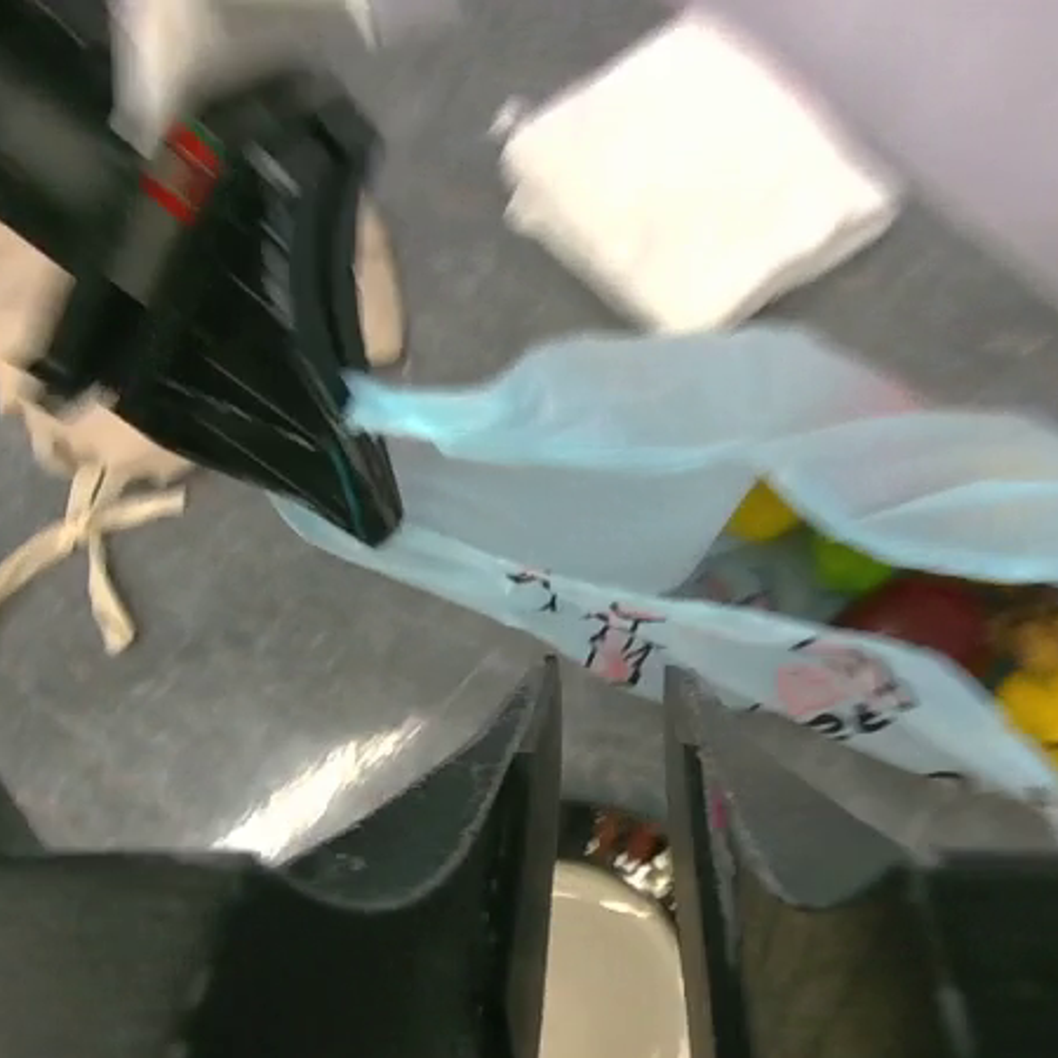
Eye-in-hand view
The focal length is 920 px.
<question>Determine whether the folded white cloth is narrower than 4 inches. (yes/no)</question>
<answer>no</answer>
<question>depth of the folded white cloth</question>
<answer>around 23.8 inches</answer>
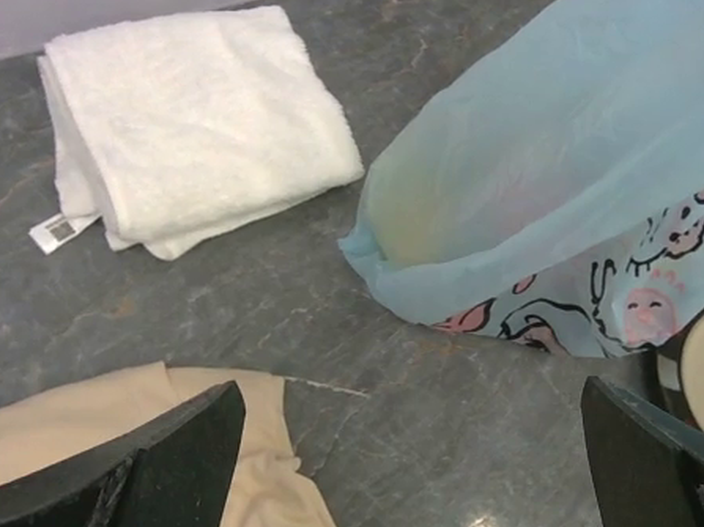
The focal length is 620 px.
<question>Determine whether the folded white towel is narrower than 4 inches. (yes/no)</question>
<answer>no</answer>
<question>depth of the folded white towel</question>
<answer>around 19.3 inches</answer>
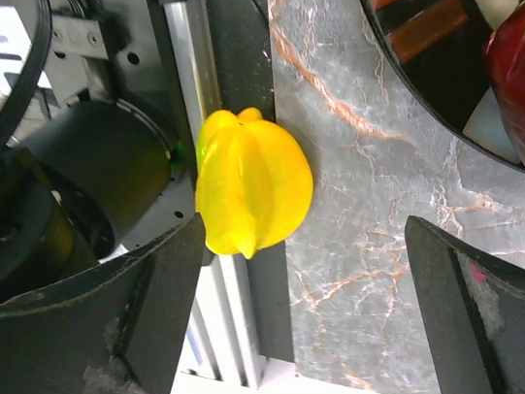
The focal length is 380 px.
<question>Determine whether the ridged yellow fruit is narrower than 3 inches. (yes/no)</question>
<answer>yes</answer>
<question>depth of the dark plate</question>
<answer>around 5.3 inches</answer>
